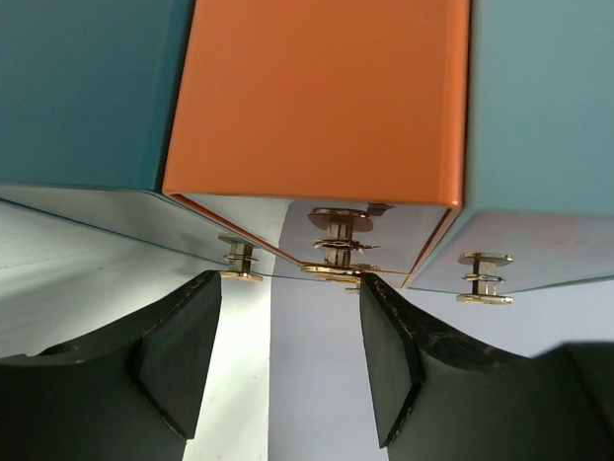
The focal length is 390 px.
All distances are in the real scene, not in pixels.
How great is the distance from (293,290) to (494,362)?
448mm

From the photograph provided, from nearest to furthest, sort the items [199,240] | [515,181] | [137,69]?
1. [515,181]
2. [137,69]
3. [199,240]

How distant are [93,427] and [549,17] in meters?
0.119

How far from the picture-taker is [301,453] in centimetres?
55.9

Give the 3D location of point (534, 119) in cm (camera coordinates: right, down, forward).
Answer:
(4.7, -2.3, 7.9)

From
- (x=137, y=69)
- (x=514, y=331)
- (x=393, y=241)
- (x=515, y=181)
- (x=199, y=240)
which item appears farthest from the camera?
(x=514, y=331)

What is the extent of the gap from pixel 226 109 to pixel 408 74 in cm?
4.3

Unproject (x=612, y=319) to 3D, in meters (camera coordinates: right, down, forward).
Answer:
(0.366, 0.106, 0.461)

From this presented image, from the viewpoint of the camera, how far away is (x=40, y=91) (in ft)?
0.354

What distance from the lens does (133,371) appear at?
0.075 meters

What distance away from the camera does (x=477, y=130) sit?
8.2 cm

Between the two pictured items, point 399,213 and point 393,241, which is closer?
point 399,213

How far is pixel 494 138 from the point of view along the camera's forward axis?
0.081 meters

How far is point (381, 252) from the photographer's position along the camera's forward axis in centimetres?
16.2

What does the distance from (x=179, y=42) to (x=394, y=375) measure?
100 millimetres

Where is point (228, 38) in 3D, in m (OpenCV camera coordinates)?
(-0.020, -0.048, 0.097)

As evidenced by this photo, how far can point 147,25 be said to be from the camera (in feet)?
0.338

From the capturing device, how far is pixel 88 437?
6.3 centimetres

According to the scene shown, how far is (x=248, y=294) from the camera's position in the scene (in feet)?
1.324

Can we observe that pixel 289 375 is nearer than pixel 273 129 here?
No

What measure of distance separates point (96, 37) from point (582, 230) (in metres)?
0.136
